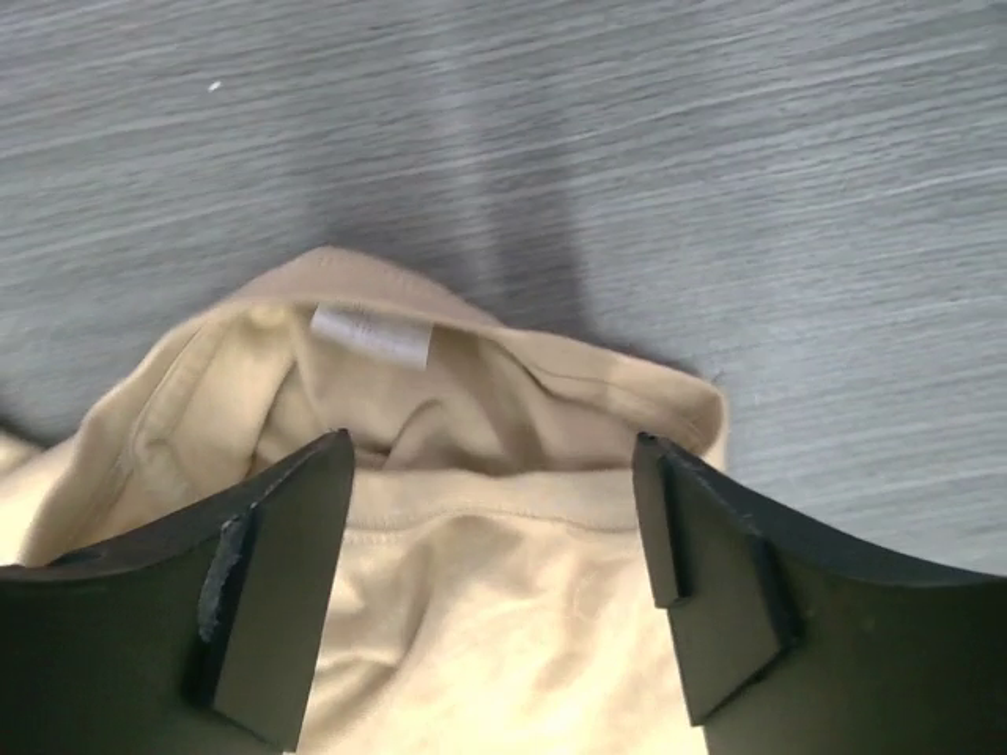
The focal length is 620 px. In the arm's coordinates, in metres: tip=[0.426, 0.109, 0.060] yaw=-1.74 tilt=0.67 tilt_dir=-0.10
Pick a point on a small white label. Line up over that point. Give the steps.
Small white label: at (394, 338)
Going straight down, the gripper lands at: (503, 409)
Gap right in the picture ≈ -0.032 m
Gap up in the picture ≈ 0.021 m
Picture right, in the arm's axes = (cos(yaw), sin(yaw)) = (cos(-1.74), sin(-1.74)) = (-0.168, -0.986)
Picture up, in the arm's axes = (-sin(yaw), cos(yaw)) = (0.986, -0.168)
Move = gap right * picture right + gap up * picture up = -0.032 * (-0.168, -0.986) + 0.021 * (0.986, -0.168) = (0.026, 0.028) m
Target = tip + move = (0.426, 0.109) + (0.026, 0.028) = (0.452, 0.137) m
Length of the move = sqrt(0.026^2 + 0.028^2) = 0.038 m
Lined up to begin with (within 0.02 m)? 0.038 >= 0.02, so no
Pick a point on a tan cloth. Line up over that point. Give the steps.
Tan cloth: at (497, 625)
Going straight down, the gripper lands at: (503, 409)
Gap right in the picture ≈ -0.001 m
Gap up in the picture ≈ -0.072 m
Picture right, in the arm's axes = (cos(yaw), sin(yaw)) = (cos(-1.74), sin(-1.74)) = (-0.168, -0.986)
Picture up, in the arm's axes = (-sin(yaw), cos(yaw)) = (0.986, -0.168)
Move = gap right * picture right + gap up * picture up = -0.001 * (-0.168, -0.986) + (-0.072) * (0.986, -0.168) = (-0.071, 0.013) m
Target = tip + move = (0.426, 0.109) + (-0.071, 0.013) = (0.355, 0.122) m
Length of the move = sqrt((-0.071)^2 + 0.013^2) = 0.072 m
Lined up to begin with (within 0.02 m)? 0.072 >= 0.02, so no
